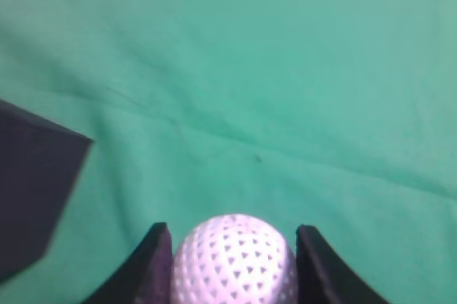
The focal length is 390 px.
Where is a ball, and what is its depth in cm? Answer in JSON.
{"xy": [229, 281], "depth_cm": 9.9}
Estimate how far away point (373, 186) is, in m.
0.25
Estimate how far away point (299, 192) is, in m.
0.25
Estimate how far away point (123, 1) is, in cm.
25.4
